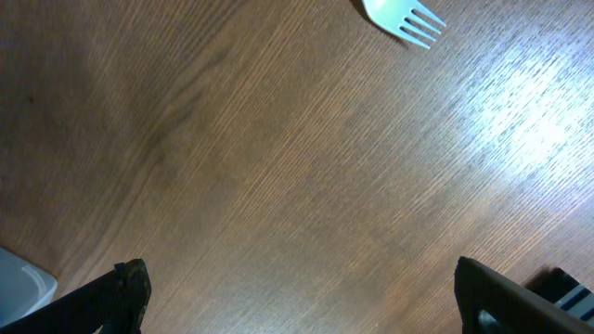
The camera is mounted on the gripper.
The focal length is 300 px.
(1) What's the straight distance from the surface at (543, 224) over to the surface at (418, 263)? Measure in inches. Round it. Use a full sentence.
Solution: Measured point to point, the surface at (543, 224) and the surface at (418, 263) are 4in apart.
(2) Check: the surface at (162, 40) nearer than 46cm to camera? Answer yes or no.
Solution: Yes
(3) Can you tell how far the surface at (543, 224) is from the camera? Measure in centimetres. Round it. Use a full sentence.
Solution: From the viewpoint of this photo, the surface at (543, 224) is 24cm away.
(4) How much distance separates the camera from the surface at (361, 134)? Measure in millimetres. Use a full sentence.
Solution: The surface at (361, 134) is at a depth of 226mm.
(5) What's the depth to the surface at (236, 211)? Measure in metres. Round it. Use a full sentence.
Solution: From the viewpoint of this photo, the surface at (236, 211) is 0.25m away.
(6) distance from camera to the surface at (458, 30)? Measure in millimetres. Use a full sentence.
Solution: From the viewpoint of this photo, the surface at (458, 30) is 203mm away.
